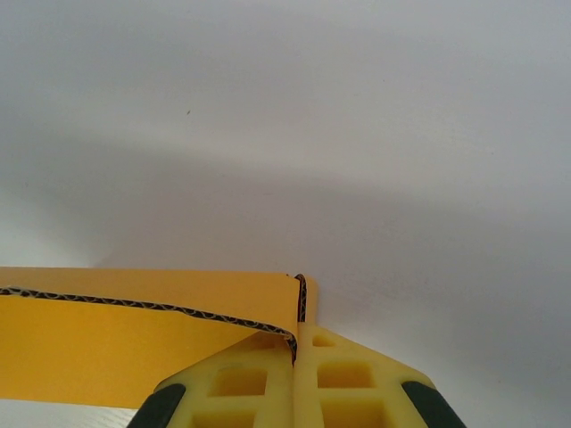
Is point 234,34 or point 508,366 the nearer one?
point 508,366

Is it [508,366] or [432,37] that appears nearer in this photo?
[508,366]

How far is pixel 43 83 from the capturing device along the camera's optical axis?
10.81 inches

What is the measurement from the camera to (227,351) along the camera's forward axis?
0.250ft

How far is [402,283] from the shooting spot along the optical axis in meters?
0.200

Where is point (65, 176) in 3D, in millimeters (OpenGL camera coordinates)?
(-158, 27, -246)

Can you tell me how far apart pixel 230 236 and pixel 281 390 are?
6.28 inches

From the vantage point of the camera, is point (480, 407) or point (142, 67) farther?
point (142, 67)

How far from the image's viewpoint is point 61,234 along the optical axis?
0.232m

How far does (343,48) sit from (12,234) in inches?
10.49

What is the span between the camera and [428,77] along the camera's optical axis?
0.240 meters

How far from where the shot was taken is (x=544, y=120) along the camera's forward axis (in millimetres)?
222

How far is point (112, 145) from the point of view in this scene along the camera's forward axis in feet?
0.819

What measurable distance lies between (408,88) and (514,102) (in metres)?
0.069

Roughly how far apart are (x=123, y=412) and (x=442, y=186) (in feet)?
0.753

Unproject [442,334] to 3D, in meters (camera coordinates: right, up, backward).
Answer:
(0.085, -0.067, -0.190)

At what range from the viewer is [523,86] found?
0.231 m
